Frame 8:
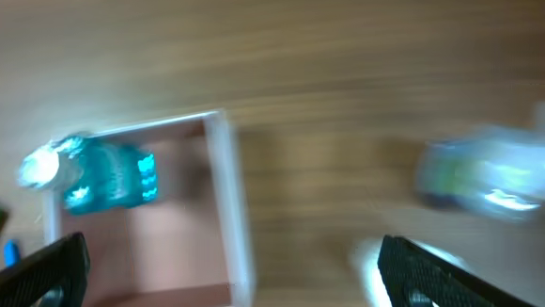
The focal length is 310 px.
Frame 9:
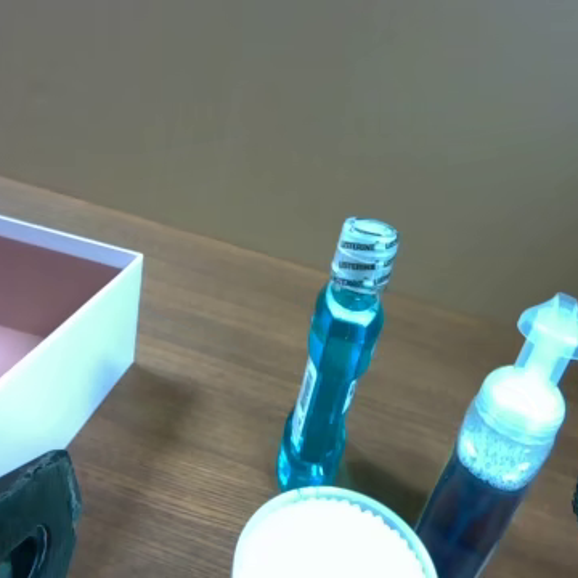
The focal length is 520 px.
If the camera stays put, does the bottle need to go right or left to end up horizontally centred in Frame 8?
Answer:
right
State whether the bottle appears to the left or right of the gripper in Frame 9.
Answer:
right
